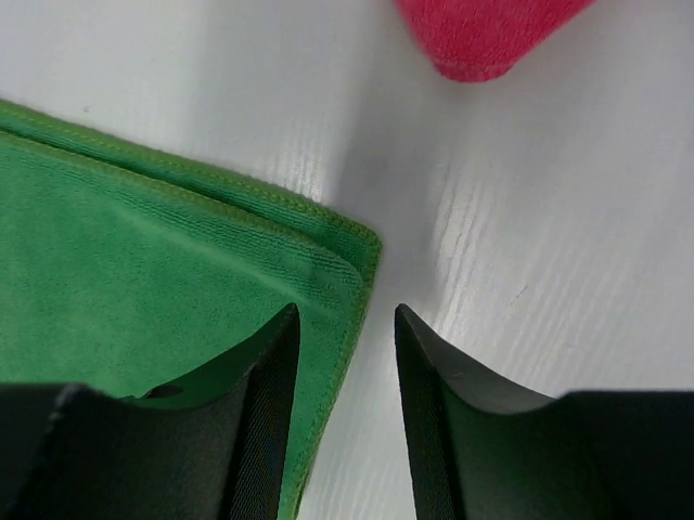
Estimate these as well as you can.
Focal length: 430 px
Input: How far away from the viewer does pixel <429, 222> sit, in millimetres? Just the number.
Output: 170
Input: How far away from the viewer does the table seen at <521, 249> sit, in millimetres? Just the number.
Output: 170
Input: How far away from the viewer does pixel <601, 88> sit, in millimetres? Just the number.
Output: 155
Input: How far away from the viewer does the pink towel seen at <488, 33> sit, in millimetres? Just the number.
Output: 136
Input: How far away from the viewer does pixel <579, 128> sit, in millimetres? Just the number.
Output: 159
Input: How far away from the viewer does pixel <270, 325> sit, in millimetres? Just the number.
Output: 123
